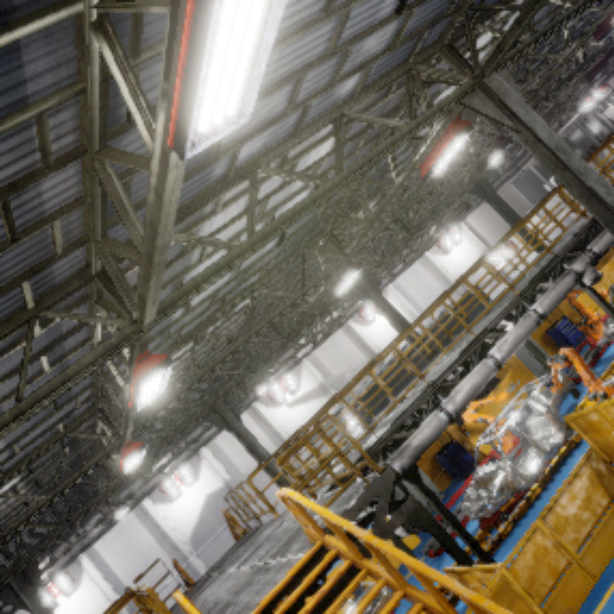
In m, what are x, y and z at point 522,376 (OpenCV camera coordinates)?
(8.43, 2.64, 26.80)

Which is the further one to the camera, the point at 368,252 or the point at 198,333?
the point at 368,252

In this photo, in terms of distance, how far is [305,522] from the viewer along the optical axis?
11.3 m

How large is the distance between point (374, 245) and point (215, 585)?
1823 centimetres

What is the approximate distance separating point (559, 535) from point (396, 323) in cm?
1494

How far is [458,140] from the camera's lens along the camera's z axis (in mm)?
13118

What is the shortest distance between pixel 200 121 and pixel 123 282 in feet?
15.3

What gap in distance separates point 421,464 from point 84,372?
65.7ft

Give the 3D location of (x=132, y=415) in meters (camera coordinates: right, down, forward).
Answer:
(-3.36, 2.05, 13.48)

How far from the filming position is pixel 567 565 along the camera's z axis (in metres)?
12.7

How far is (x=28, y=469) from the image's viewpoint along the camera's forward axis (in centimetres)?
1621

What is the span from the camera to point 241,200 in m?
11.7

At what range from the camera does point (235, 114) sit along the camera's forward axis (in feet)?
15.4

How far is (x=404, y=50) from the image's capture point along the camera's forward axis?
452 inches

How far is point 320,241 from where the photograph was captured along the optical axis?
19.6 metres

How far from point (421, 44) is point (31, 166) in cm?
799

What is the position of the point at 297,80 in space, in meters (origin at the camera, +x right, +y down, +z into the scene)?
(-0.12, -3.08, 9.11)

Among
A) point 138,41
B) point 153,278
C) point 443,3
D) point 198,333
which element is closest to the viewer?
point 138,41

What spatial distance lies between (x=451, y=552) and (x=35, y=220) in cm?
852

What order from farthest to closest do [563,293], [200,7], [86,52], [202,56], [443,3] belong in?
[563,293] > [443,3] > [86,52] > [202,56] > [200,7]

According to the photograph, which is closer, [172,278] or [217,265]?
[217,265]

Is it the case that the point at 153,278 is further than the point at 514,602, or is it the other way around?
the point at 514,602

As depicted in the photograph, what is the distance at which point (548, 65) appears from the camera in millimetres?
25580
